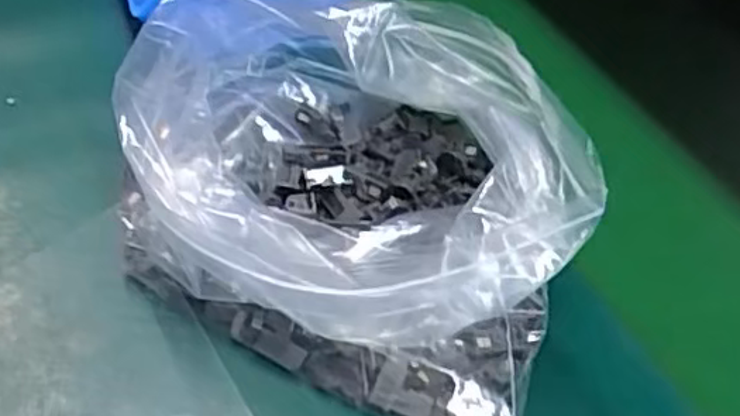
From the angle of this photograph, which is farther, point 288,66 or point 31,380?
point 288,66

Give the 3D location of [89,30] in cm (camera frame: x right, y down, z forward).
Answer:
(-16.5, -10.5, 47.3)

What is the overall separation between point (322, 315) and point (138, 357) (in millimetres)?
90

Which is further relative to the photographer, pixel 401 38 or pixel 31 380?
pixel 401 38

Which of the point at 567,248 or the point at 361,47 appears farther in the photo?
the point at 361,47

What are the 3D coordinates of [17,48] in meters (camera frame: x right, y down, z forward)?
(-0.199, -0.090, 0.450)

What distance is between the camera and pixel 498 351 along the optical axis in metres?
0.340

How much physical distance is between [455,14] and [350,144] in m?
0.074

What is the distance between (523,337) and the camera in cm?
34.8

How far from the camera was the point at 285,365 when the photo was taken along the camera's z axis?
1.115 ft

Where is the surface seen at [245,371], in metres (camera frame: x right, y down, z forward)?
(-0.052, 0.069, 0.343)

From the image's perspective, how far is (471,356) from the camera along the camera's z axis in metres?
0.337

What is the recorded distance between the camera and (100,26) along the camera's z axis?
47.9 cm

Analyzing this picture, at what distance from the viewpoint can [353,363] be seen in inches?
13.24

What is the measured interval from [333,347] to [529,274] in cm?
8.7

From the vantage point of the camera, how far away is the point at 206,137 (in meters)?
0.340

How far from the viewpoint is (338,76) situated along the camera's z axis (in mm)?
399

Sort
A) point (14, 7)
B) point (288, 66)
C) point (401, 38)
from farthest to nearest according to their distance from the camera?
point (14, 7) > point (288, 66) > point (401, 38)

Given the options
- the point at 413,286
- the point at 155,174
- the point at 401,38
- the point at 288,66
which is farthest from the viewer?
the point at 288,66

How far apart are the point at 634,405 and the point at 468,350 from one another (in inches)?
3.16

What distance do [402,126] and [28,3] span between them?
0.245 m

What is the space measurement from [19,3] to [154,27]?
165mm

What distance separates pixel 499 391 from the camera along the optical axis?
0.331 meters
